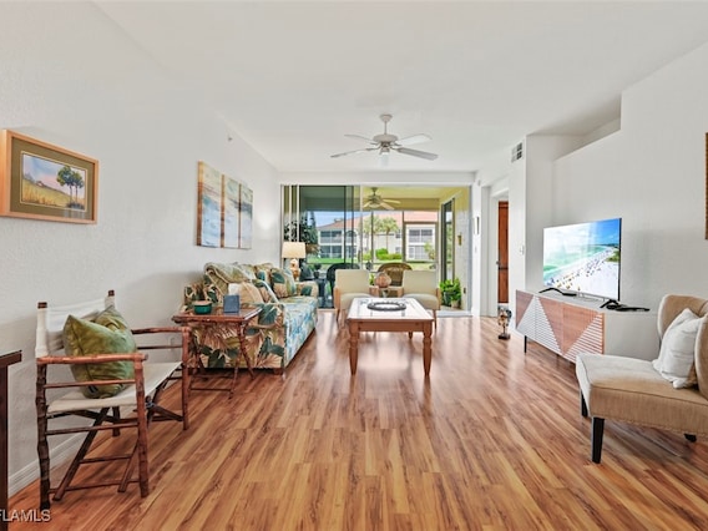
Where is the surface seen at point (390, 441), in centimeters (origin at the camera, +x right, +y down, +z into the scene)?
(22, 106, 228)

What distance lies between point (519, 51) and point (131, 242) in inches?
126

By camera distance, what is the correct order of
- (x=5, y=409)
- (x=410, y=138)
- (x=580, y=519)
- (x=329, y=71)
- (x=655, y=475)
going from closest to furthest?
(x=5, y=409)
(x=580, y=519)
(x=655, y=475)
(x=329, y=71)
(x=410, y=138)

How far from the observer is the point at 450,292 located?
8056 mm

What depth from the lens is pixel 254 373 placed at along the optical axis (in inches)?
142

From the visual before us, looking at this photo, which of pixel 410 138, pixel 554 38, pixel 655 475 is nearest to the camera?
pixel 655 475

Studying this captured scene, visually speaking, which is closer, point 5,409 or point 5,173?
point 5,409

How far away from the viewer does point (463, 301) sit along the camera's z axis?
7785 mm

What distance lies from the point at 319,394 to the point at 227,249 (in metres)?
2.47

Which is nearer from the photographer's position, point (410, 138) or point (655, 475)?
point (655, 475)

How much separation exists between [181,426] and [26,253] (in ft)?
4.43

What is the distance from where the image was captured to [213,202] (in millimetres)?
4223

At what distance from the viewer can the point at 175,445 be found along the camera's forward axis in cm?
227

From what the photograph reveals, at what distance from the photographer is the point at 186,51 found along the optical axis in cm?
291

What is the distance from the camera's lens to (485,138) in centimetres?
504

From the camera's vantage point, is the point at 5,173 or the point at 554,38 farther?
the point at 554,38

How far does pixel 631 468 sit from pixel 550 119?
3632mm

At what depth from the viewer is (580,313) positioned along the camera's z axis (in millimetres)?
3258

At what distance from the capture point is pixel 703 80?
2685 mm

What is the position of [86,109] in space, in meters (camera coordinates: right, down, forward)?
(-1.62, -0.95, 2.35)

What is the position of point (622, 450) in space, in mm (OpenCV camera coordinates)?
(1557, 1071, 2163)

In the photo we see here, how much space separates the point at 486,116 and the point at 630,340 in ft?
8.83

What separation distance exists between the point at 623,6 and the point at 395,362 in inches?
131
